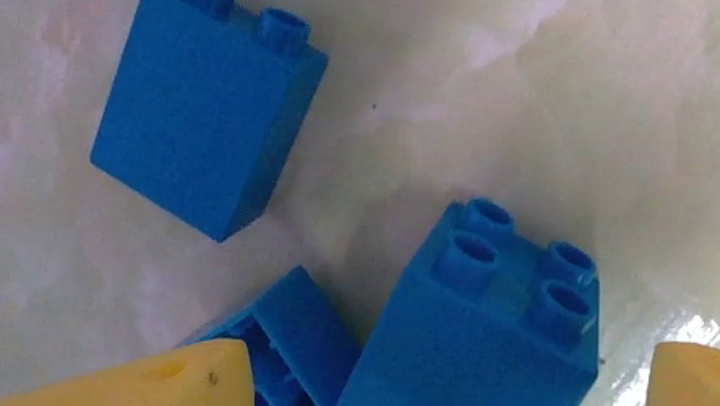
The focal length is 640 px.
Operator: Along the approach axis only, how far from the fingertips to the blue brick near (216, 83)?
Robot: Around 34 millimetres forward.
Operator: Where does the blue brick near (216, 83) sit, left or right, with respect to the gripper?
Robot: Looks like left.
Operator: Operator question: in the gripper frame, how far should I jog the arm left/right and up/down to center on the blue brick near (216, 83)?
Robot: Move the gripper 42 millimetres left and 25 millimetres up.
